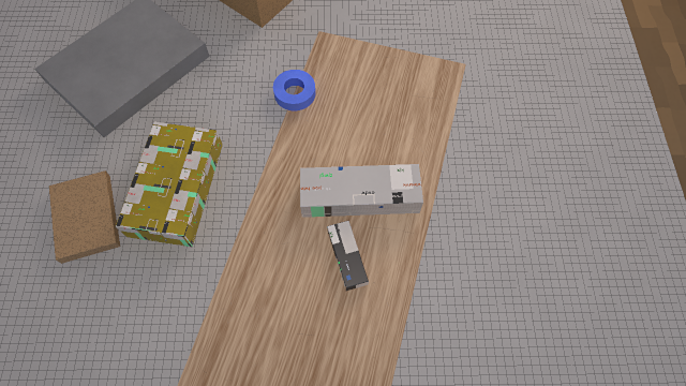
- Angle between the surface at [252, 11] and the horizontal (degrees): 90 deg
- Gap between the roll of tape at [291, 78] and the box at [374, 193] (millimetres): 122mm
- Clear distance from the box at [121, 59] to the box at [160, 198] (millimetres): 64mm
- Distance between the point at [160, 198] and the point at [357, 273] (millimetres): 284mm
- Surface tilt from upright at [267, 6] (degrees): 0 deg
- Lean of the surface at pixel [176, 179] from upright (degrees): 90 deg
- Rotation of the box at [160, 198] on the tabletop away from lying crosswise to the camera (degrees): 81 deg
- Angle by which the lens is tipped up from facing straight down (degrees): 25 deg
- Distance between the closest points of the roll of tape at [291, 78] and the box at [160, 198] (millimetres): 109mm
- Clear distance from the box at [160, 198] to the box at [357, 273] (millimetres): 180mm
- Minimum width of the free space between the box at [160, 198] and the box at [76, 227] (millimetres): 10mm
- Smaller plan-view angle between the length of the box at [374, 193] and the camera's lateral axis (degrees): 2 deg
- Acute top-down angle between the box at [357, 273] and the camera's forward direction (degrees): 17 deg
